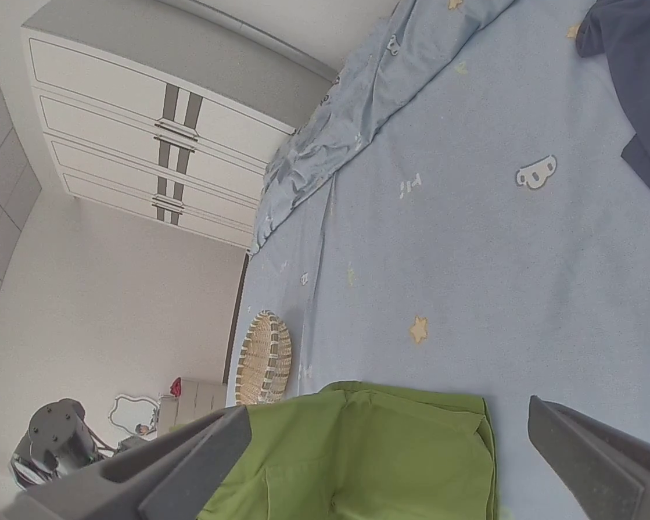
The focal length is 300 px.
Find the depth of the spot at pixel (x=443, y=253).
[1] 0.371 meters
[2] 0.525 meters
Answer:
1
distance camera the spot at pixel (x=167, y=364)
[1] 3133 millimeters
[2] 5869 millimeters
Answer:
1
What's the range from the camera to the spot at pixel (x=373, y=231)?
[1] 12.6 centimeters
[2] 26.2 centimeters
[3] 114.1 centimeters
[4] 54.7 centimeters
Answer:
4
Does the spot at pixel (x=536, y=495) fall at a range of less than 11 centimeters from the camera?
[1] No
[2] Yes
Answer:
1
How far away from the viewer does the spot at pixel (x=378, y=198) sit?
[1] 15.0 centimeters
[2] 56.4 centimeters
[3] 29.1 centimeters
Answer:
2
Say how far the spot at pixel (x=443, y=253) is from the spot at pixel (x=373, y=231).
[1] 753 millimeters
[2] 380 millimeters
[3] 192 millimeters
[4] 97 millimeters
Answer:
3
